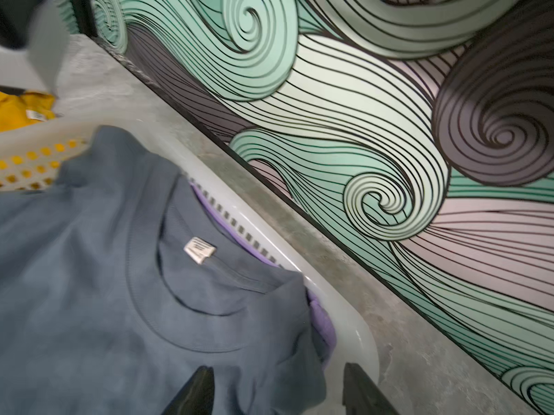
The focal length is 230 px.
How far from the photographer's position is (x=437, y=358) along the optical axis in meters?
0.351

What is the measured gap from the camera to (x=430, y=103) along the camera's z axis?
9.87 inches

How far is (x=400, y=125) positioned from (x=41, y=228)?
1.175 ft

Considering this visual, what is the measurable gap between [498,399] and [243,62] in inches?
23.29

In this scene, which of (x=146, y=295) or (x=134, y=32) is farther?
(x=134, y=32)

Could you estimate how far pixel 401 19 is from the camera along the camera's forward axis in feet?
0.746

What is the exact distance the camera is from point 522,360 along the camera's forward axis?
341 millimetres

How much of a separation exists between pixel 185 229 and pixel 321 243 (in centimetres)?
23.0

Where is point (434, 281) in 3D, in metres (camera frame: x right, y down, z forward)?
(0.238, 0.105, 0.358)

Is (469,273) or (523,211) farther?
(469,273)

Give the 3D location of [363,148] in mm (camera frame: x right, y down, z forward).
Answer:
(116, -73, 316)

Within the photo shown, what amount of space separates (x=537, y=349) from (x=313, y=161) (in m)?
0.386

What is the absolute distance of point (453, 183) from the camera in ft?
0.911

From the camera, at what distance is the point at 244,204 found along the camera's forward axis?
10.22 inches

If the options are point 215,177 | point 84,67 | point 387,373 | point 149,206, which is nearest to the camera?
point 149,206

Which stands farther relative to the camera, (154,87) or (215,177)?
(154,87)

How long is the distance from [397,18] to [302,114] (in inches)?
5.68

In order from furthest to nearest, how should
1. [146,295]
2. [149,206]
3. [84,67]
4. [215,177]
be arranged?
[84,67] → [215,177] → [149,206] → [146,295]

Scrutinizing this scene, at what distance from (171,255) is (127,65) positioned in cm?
46.3

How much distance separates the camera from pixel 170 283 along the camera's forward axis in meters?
0.196

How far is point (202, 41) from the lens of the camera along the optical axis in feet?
1.217

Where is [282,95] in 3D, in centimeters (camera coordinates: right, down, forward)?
(0.8, -15.3, 34.1)

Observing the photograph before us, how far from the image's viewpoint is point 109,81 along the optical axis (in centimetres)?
43.0
